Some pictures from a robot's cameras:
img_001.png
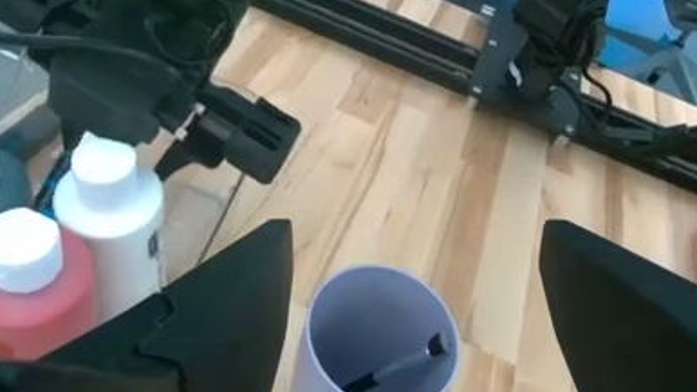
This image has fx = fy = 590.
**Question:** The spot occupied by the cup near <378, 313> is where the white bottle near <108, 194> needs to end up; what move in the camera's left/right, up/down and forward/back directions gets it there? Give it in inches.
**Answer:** right: 4.9; down: 2.8; forward: 2.1

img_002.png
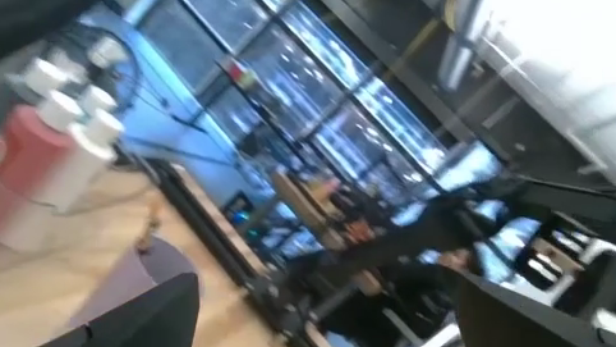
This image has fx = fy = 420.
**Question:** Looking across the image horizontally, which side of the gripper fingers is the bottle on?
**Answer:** left

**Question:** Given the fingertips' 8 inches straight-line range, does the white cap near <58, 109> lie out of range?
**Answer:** Yes

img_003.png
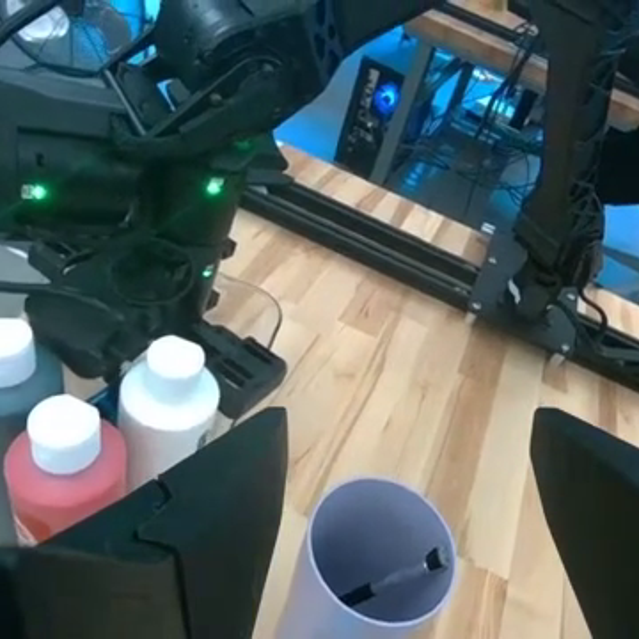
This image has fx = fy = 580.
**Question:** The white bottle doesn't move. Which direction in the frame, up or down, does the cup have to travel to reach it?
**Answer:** up

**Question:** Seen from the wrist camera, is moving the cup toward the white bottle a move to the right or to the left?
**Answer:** left

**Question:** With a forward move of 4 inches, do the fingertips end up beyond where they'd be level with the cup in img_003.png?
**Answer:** No

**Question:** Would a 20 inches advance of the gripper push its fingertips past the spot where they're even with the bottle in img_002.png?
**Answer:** Yes

